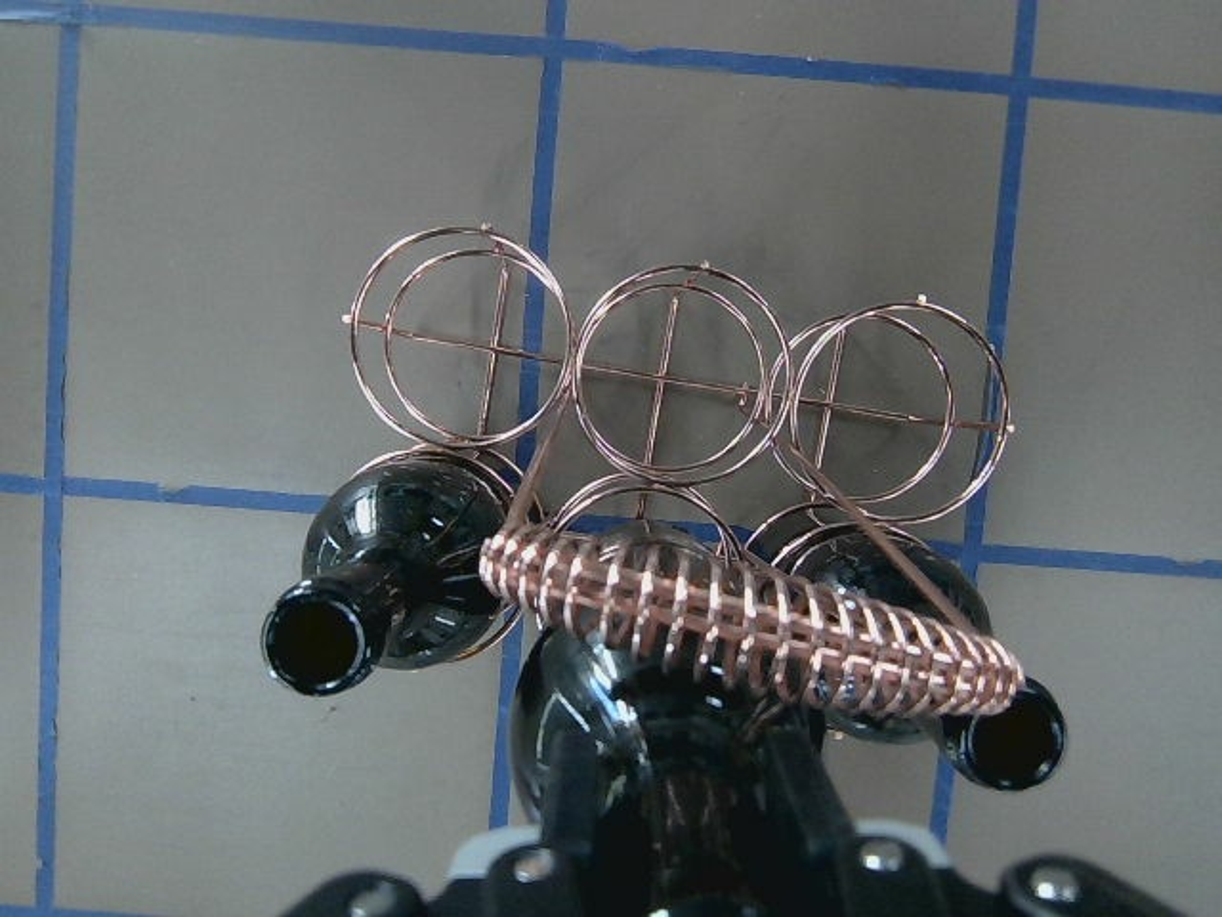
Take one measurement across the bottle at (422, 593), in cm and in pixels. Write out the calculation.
Actual span ≈ 6.9 cm
Edges: (307, 538), (491, 626)
Apparent span = √((491 - 307)² + (626 - 538)²) = 204 px
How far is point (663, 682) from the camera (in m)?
0.173
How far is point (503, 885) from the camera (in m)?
0.108
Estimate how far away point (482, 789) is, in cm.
47.4
